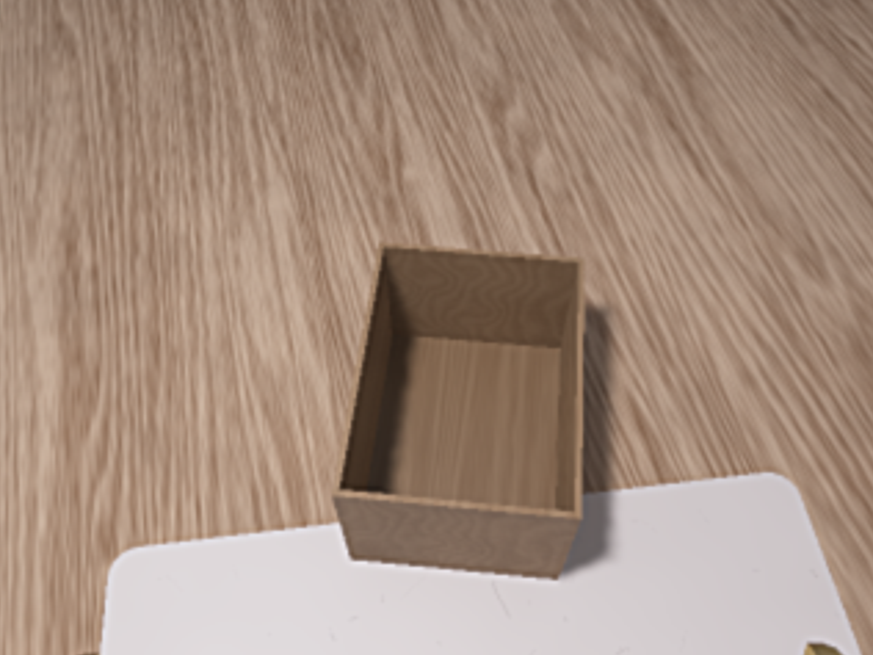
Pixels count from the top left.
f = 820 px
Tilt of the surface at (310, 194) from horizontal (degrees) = 0
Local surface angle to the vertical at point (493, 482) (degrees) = 90
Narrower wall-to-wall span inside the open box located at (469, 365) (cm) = 11.5
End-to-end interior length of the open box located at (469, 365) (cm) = 15.5
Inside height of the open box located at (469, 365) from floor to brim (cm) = 9.2
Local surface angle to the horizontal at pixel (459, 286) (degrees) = 90
